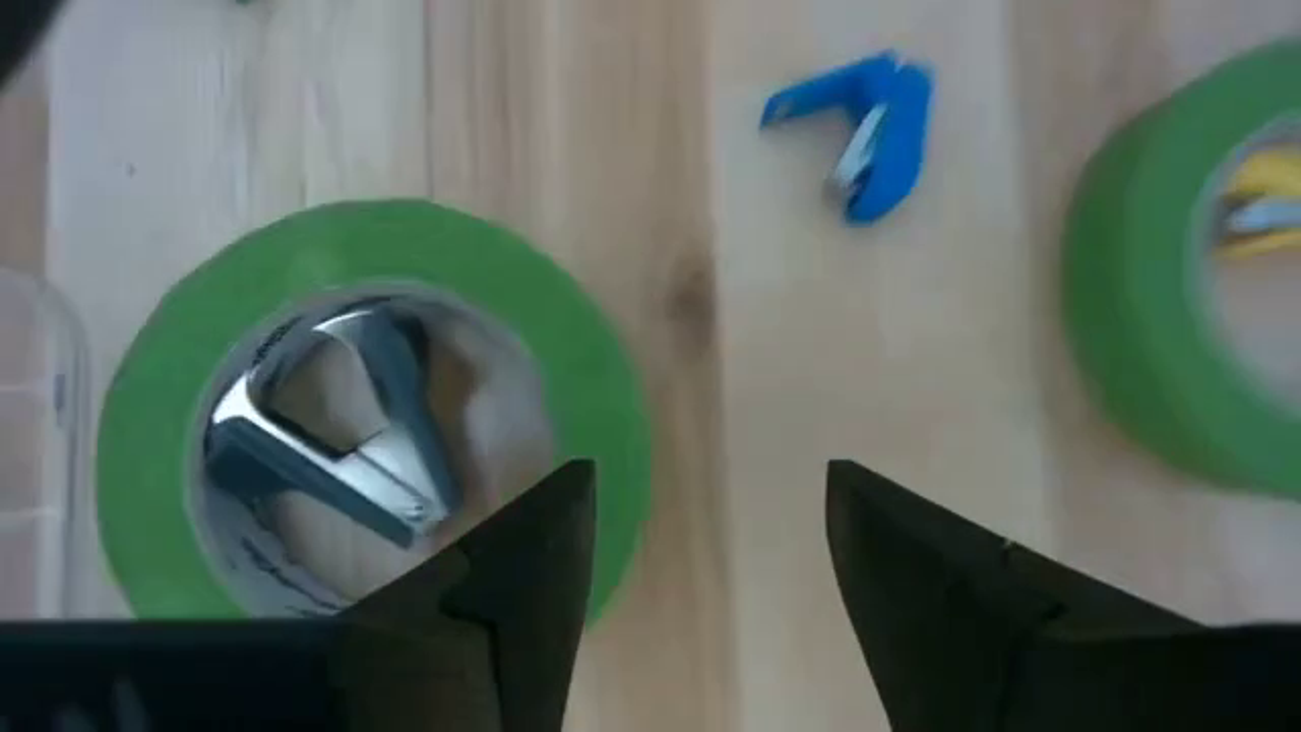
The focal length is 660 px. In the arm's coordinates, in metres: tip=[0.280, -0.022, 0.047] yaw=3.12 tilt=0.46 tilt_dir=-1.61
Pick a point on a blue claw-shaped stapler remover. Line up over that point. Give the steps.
Blue claw-shaped stapler remover: at (879, 88)
Where the gripper would land: (692, 471)
Error right in the image ≈ 0.048 m
Error up in the image ≈ 0.097 m
Image right, in the arm's axes = (cos(yaw), sin(yaw)) = (cos(3.12), sin(3.12)) = (-1.000, 0.022)
Image up, in the arm's axes = (-sin(yaw), cos(yaw)) = (-0.022, -1.000)
Move = error right × image right + error up × image up = 0.048 × (-1.000, 0.022) + 0.097 × (-0.022, -1.000) = (-0.050, -0.096) m
New position = tip + move = (0.280, -0.022) + (-0.050, -0.096) = (0.230, -0.118) m
Distance to move = √((-0.050)² + (-0.096)²) = 0.108 m
Lined up before the move (within 0.02 m)? 0.108 ≥ 0.02, so no
